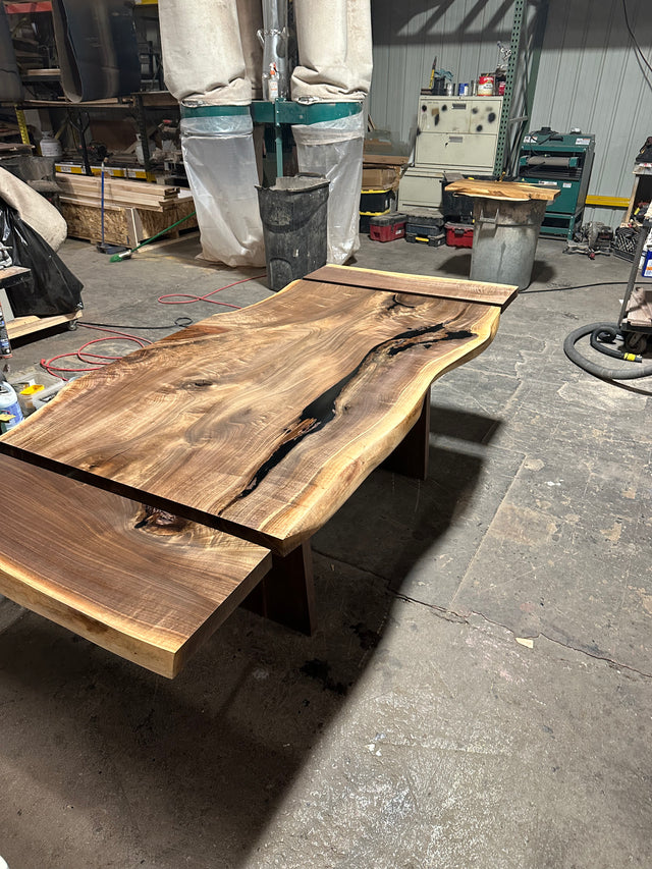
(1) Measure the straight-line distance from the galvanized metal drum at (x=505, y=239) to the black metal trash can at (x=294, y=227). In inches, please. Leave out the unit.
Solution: 53.1
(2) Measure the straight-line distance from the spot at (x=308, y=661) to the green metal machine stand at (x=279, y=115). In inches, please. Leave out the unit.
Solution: 150.7
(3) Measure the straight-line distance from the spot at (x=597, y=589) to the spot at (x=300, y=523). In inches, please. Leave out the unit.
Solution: 51.6
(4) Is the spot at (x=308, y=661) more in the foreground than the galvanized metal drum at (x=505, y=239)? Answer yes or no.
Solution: Yes
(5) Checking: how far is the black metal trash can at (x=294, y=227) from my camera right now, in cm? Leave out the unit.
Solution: 467.1
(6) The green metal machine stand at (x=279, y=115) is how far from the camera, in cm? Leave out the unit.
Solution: 489.9
